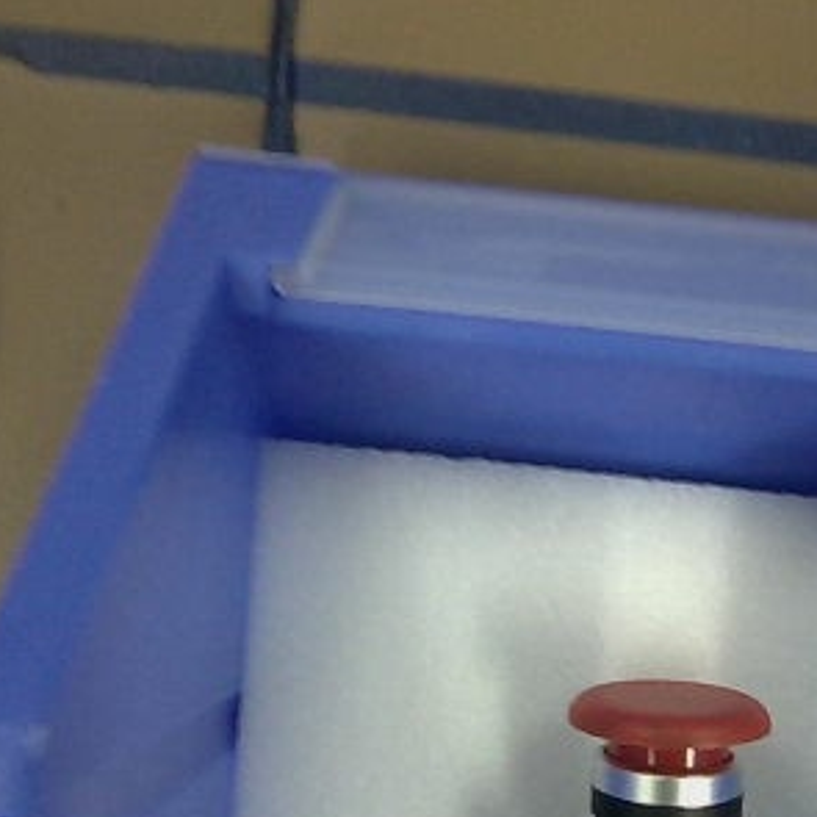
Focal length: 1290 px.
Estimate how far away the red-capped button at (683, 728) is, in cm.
24.2
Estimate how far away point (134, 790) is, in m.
0.200
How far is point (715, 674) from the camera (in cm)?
26.9
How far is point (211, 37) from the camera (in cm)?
28.6
